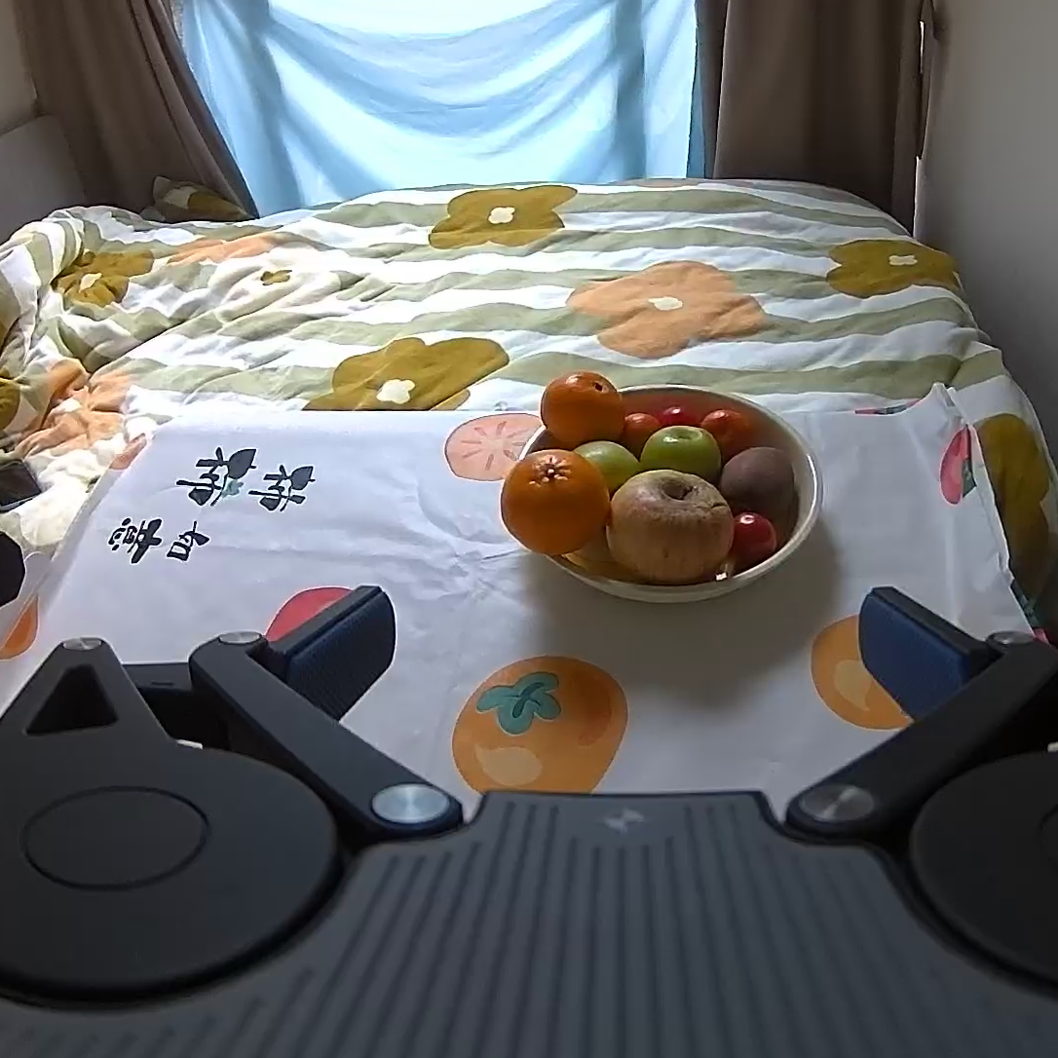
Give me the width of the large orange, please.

2.5 inches

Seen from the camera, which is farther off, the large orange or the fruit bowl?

the fruit bowl

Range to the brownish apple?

15.5 inches

